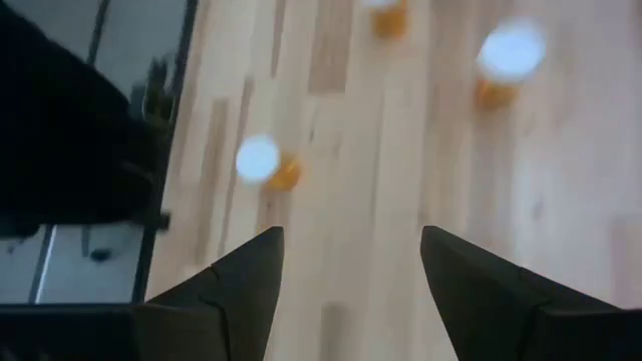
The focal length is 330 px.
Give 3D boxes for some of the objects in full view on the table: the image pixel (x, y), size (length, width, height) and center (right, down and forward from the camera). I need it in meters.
- orange pill bottle: [515, 49], [0.097, 0.043, 0.066], [0.174, -0.118, 0.286] m
- orange pill bottle: [259, 160], [0.045, 0.041, 0.072], [-0.048, -0.013, 0.335] m

